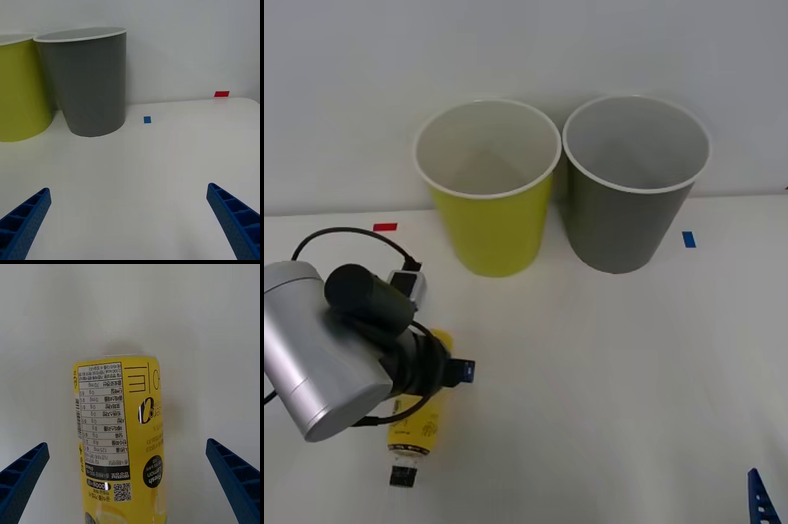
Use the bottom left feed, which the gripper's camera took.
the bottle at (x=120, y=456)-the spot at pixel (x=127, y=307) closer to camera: The bottle at (x=120, y=456)
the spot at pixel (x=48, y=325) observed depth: 0.19m
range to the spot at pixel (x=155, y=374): 0.14m
